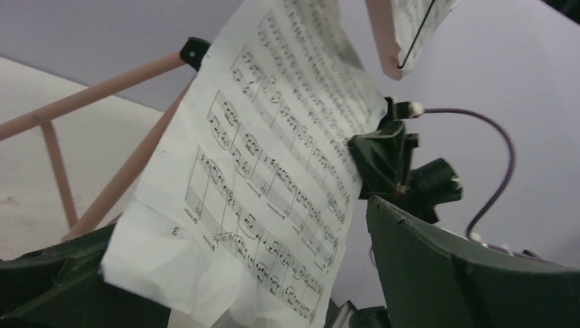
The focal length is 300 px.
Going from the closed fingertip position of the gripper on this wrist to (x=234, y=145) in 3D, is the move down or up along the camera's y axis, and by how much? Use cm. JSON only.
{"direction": "up", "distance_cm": 3.0}

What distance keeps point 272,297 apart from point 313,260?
5.0 centimetres

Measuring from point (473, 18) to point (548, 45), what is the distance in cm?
18.4

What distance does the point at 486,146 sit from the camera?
0.754 m

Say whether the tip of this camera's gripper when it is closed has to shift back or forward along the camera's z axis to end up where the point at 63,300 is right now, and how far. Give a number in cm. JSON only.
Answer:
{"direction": "back", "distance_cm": 8.4}

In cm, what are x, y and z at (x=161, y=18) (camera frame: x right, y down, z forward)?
(-28.9, -34.1, 66.9)

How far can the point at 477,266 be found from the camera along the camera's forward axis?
2.47 inches

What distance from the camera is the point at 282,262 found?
0.613 feet

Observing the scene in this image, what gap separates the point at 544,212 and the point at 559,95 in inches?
11.31

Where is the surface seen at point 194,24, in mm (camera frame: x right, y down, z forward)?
(-231, -354, 724)

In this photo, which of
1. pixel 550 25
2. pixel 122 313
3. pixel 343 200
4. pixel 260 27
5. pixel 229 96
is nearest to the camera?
pixel 122 313

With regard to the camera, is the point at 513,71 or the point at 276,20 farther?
the point at 513,71

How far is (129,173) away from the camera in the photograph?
0.304 metres

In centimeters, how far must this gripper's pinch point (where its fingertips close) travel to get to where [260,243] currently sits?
3.8

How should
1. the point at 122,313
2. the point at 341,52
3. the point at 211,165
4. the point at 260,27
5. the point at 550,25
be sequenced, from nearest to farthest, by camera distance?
the point at 122,313, the point at 211,165, the point at 260,27, the point at 341,52, the point at 550,25

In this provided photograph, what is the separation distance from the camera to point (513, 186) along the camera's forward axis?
2.390ft

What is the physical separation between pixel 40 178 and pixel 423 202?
51.7 centimetres

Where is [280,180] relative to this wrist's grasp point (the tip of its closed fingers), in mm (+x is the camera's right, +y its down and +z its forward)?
(0, -8, 45)

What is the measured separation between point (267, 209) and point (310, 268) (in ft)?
0.203

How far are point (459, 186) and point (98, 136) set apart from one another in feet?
2.035

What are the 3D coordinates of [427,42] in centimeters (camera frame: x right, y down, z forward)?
(18.2, -16.5, 38.5)

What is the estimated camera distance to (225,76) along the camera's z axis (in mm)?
173

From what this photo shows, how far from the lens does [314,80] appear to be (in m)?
0.247

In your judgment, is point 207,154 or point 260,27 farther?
point 260,27

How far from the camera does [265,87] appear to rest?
20.0 centimetres

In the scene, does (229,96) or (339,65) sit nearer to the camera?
(229,96)

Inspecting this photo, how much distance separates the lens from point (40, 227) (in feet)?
1.135
